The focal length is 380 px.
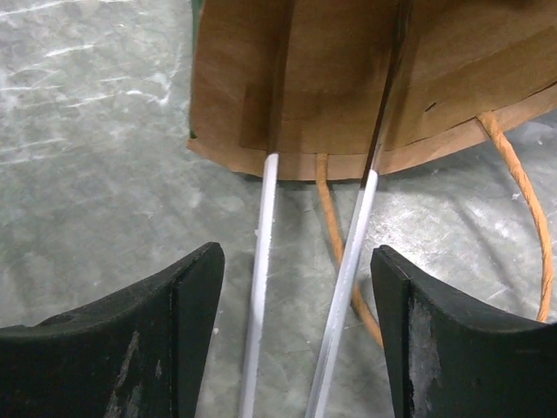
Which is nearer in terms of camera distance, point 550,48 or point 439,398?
point 439,398

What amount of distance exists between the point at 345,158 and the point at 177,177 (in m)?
0.082

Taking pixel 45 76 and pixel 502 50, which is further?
pixel 45 76

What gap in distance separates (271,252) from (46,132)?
137 mm

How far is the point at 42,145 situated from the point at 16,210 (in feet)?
0.119

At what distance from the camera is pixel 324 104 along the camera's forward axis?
17.4 centimetres

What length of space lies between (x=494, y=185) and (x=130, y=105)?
0.191 metres

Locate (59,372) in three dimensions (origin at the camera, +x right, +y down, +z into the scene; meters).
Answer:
(-0.032, 0.024, 0.057)

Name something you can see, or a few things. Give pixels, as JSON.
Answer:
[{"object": "tan loop handle", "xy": [527, 200]}]

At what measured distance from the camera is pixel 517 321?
6.6 cm

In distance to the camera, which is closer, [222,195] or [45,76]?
[222,195]

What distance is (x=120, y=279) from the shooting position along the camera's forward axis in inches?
6.64

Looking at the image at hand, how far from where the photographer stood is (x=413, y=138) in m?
0.164

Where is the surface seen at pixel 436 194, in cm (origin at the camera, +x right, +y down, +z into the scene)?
(7.5, -0.7, 17.2)

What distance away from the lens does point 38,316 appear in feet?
0.541

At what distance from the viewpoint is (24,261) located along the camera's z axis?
6.94 inches

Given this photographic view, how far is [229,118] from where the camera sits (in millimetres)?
159

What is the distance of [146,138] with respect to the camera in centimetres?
19.9
